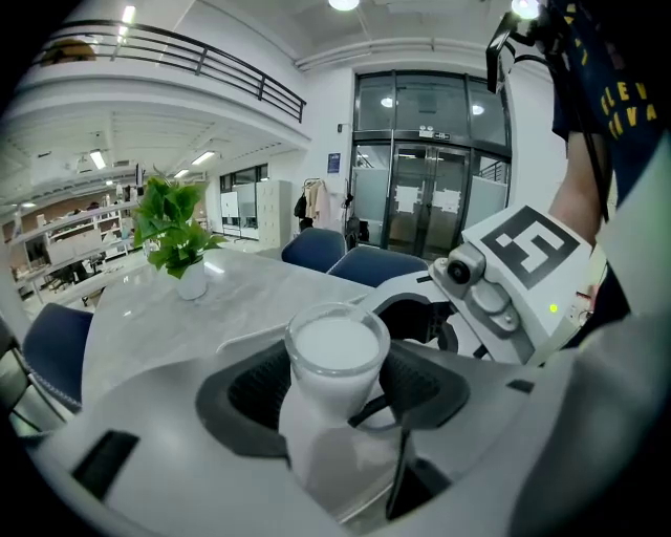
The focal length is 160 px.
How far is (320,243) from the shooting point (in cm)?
89.5

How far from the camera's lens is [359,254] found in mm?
590

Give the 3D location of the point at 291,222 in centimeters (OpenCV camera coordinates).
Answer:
(-119.5, -117.5, 419.8)

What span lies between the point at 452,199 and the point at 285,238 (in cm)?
410.8

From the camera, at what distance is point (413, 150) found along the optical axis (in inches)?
107.90

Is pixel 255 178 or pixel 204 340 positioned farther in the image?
pixel 255 178

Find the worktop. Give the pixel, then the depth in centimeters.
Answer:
[242,290], 41.3 centimeters

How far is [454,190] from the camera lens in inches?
105.15

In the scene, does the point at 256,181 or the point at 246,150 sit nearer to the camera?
the point at 246,150

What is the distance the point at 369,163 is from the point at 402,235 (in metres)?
1.838

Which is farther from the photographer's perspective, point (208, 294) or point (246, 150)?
point (246, 150)

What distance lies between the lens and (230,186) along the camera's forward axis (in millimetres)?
5110

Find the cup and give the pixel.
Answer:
(333, 352)

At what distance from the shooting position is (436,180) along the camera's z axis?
9.104ft

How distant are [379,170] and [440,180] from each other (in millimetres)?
1362

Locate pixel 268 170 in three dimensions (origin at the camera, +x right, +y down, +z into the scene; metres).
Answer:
(-1.947, -2.791, 4.038)

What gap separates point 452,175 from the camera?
259.6 cm

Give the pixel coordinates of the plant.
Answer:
[173, 227]

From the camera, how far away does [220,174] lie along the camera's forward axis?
488.3 centimetres

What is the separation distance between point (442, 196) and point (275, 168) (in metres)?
4.338
